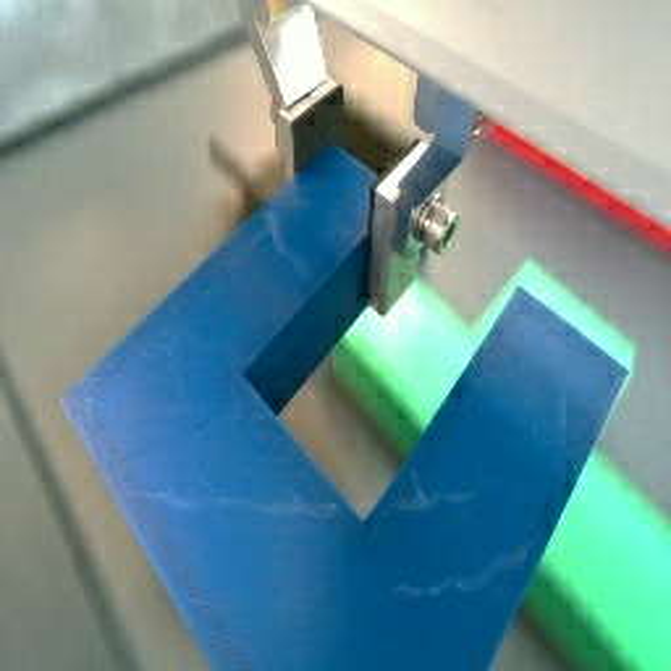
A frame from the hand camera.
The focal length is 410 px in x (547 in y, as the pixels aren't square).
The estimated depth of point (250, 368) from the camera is 10.7 centimeters.
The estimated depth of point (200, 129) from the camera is 32.9 centimeters.
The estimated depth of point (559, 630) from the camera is 15.7 centimeters.
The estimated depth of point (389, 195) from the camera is 11.0 centimeters.
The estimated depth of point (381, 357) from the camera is 19.5 centimeters.
